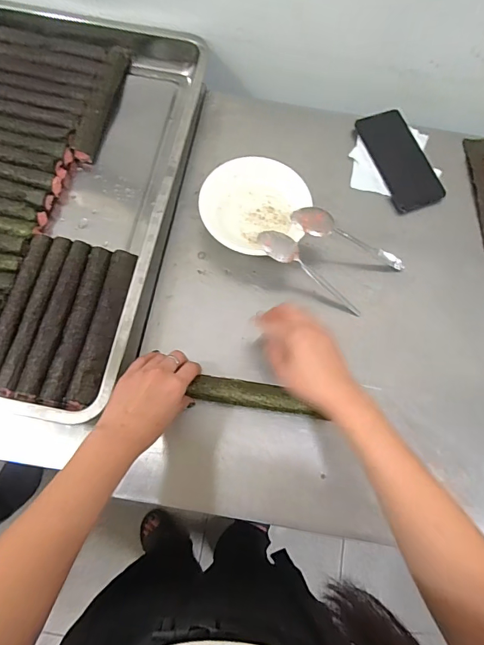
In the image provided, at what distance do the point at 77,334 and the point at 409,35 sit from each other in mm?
641

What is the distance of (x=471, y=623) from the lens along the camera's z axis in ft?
0.96

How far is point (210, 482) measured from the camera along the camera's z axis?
473 millimetres

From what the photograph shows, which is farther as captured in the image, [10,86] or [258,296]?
[10,86]

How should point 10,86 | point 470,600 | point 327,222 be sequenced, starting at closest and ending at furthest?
point 470,600, point 327,222, point 10,86

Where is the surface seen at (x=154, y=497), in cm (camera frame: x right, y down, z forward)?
(-9.9, 19.8, 46.8)

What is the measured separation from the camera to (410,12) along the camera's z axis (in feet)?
1.99

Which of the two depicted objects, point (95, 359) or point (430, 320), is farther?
point (430, 320)

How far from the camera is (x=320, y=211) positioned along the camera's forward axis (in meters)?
0.55

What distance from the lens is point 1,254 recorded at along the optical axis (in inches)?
20.68

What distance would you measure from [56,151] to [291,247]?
0.35 metres

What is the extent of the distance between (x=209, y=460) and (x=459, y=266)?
16.87 inches

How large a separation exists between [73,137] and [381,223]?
1.502 feet

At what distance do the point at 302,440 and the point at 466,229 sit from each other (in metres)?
0.39

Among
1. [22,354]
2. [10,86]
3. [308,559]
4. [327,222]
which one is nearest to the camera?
[22,354]

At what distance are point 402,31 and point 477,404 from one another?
55.1 cm

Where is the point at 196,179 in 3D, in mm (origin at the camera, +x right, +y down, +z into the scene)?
(-66, -206, 601)

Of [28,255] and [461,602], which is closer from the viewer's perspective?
[461,602]

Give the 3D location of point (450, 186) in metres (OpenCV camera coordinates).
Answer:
(0.312, -0.204, 0.622)

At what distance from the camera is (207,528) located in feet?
3.79

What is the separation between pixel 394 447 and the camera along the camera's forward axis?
14.56 inches

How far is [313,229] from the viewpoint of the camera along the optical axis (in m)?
0.54

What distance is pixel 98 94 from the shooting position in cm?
60.7
